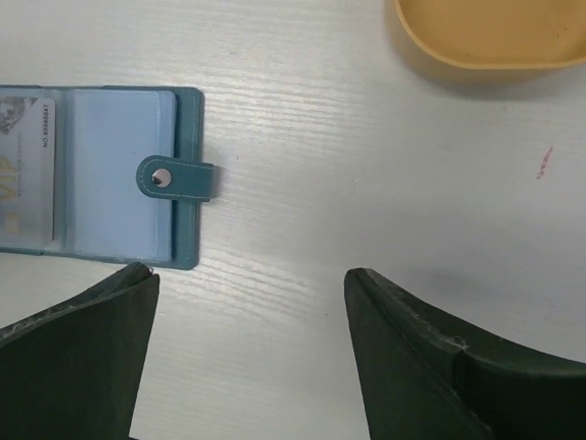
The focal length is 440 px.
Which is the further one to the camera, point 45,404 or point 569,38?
point 569,38

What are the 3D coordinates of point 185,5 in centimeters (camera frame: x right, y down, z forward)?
(-6.1, -12.1, 24.2)

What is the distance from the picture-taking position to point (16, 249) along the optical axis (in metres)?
0.257

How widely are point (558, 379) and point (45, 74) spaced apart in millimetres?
291

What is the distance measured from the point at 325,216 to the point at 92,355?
0.562ft

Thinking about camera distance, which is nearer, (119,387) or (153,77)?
(119,387)

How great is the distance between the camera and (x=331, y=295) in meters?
0.251

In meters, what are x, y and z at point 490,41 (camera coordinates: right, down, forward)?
(0.098, -0.090, 0.228)

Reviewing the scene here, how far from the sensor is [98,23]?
0.248 metres

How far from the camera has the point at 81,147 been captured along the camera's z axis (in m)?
0.246

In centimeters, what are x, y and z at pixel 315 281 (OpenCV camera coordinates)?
(1.2, 3.5, 25.1)

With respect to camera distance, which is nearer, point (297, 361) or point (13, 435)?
point (13, 435)

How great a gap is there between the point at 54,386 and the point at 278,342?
0.192 meters

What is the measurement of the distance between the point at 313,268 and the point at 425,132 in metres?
0.095

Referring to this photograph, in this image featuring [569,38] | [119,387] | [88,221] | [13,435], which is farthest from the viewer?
[88,221]

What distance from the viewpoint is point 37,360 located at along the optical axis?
0.224 ft

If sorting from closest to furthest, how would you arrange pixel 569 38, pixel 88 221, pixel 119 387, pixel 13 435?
pixel 13 435
pixel 119 387
pixel 569 38
pixel 88 221

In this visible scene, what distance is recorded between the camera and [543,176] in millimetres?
235

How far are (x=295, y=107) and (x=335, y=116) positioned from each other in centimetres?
2.3

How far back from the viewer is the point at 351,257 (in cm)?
24.8

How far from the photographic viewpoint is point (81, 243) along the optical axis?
0.825ft

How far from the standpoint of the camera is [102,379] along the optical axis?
0.095 meters

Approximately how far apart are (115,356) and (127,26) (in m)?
0.210
